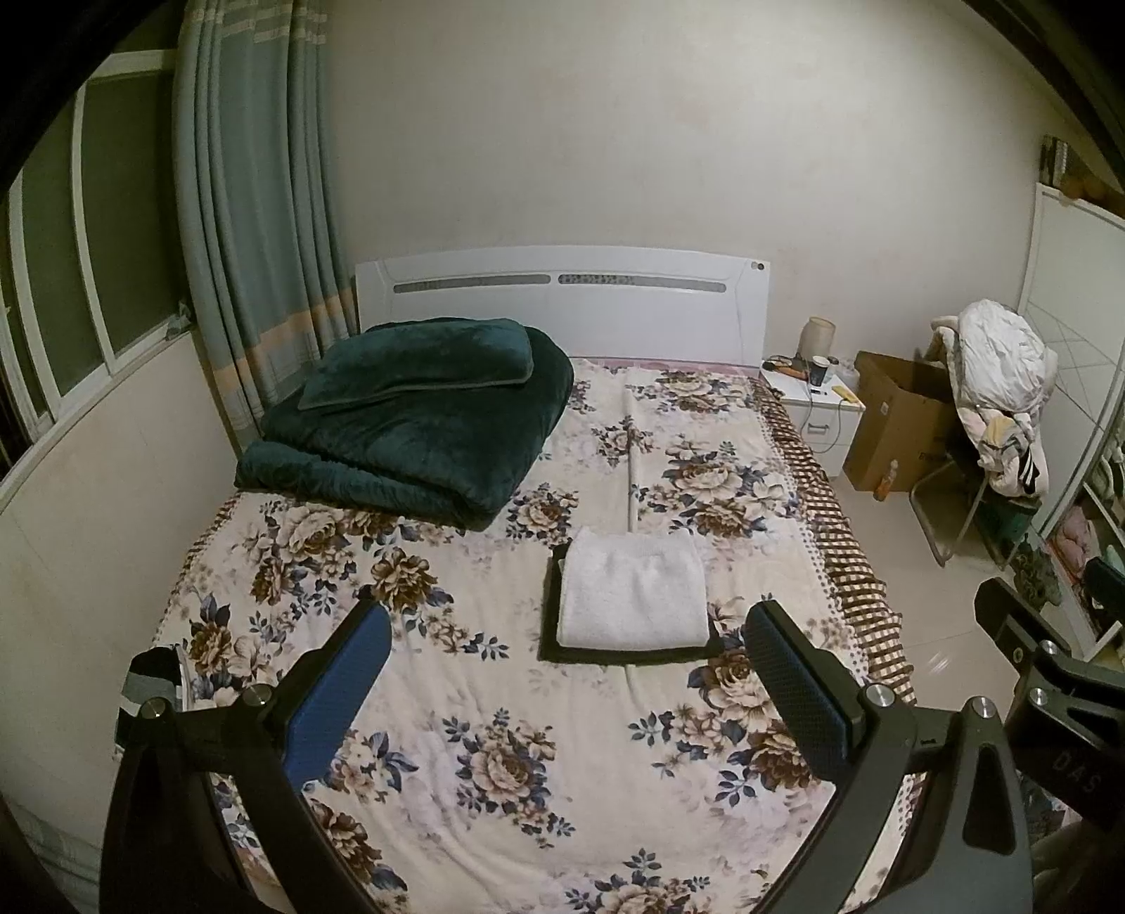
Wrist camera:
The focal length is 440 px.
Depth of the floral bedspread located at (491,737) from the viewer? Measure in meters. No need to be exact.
Close to 0.58 m.
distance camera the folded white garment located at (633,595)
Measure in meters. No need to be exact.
Somewhere near 0.71 m.
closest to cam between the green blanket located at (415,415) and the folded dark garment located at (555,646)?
The closer one is the folded dark garment.
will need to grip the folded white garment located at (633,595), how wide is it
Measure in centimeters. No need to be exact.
About 25 cm.
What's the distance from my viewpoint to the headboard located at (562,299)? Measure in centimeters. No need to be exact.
157 cm, roughly.
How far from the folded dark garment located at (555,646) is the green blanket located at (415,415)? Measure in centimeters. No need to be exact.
My estimate is 62 cm.
